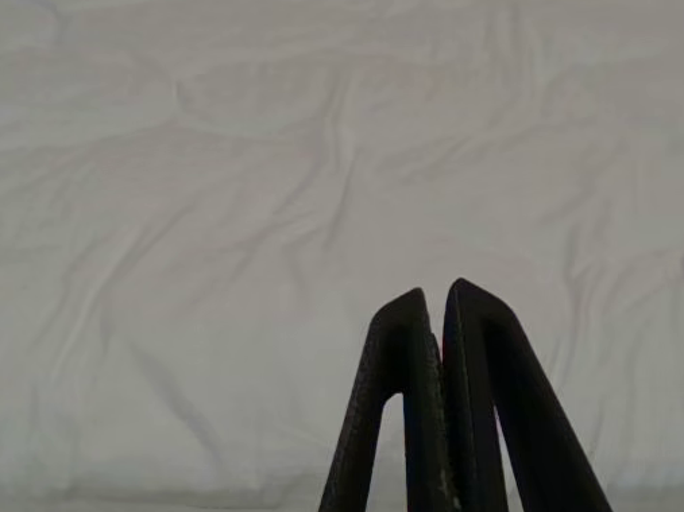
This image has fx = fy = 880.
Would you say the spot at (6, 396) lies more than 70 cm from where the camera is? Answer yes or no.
no
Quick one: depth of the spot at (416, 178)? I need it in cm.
62.1 cm
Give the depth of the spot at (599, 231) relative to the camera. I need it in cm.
56.5 cm
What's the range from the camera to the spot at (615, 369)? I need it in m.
0.475 m
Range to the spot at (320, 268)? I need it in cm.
54.1 cm
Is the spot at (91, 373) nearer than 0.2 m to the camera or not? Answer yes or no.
no
